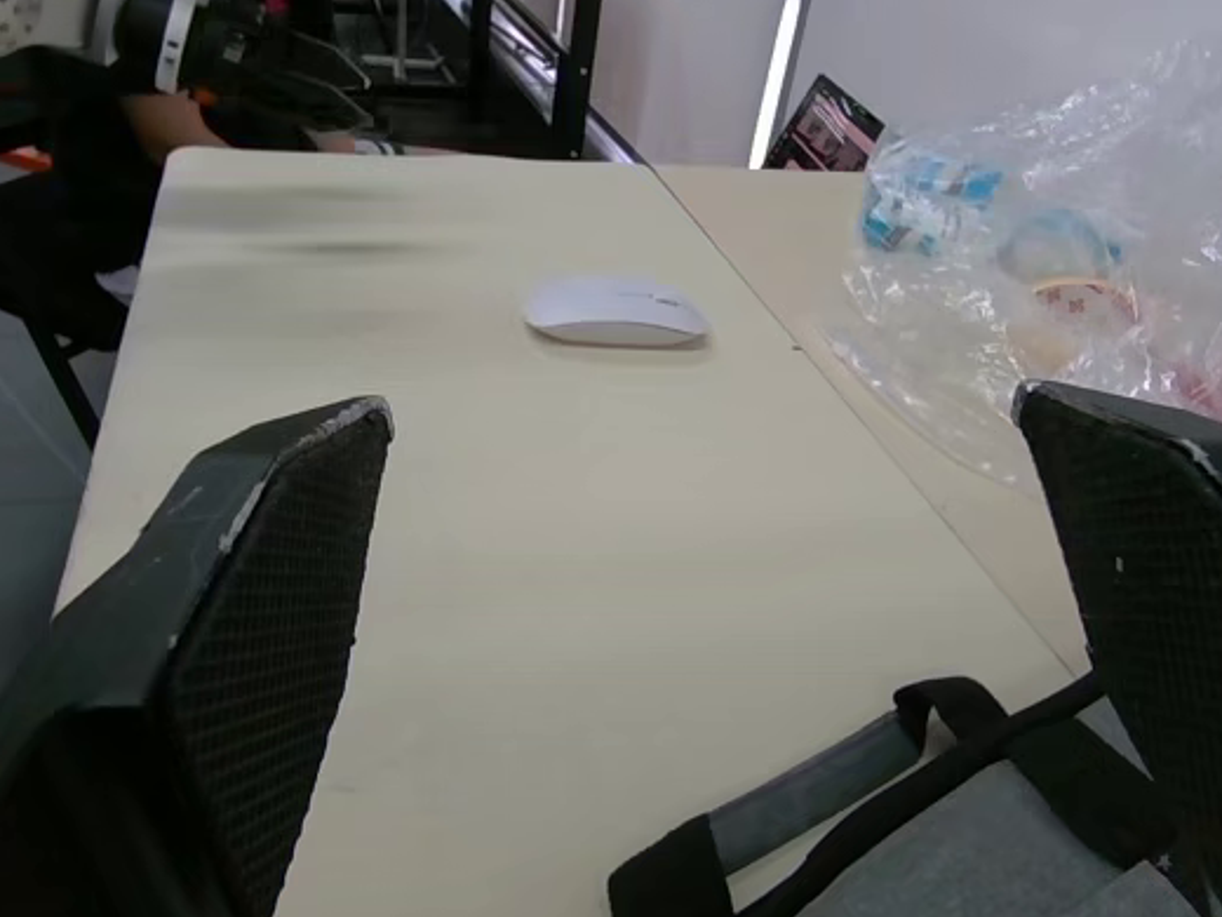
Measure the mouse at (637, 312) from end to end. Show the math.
True span ≈ 11.2 cm
Edge pixels: (525, 312), (701, 312)
Span in the image = 701 − 525 = 176 px
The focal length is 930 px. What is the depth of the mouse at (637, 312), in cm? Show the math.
Depth = focal length × true span / span in the image = 930 × 11.2 / 176 = 59.2 cm
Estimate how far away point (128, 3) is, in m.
0.485
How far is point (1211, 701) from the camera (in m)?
0.071
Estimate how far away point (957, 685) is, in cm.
34.8
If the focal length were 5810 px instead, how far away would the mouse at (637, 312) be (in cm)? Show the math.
Depth = focal length × true span / span in the image = 5810 × 11.2 / 176 = 369.7 cm
